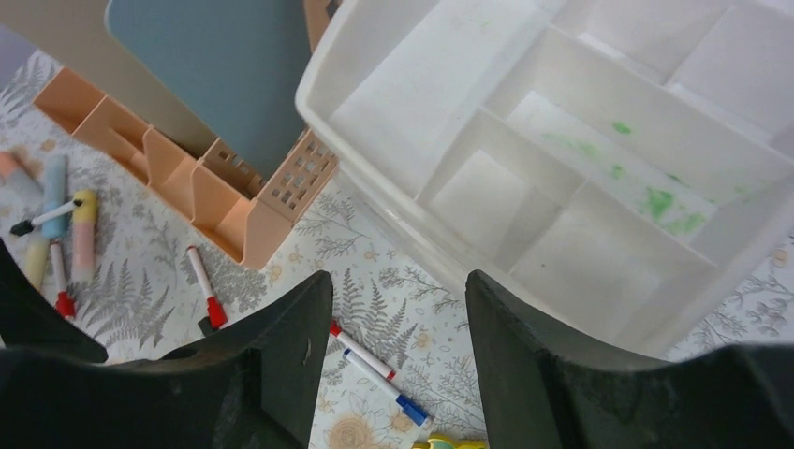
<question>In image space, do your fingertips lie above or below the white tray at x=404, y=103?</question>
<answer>below</answer>
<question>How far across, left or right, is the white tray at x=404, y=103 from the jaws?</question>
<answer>0.3 cm right</answer>
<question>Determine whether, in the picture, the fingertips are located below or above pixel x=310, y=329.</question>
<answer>above</answer>
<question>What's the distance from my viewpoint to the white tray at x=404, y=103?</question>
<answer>25.7 cm</answer>
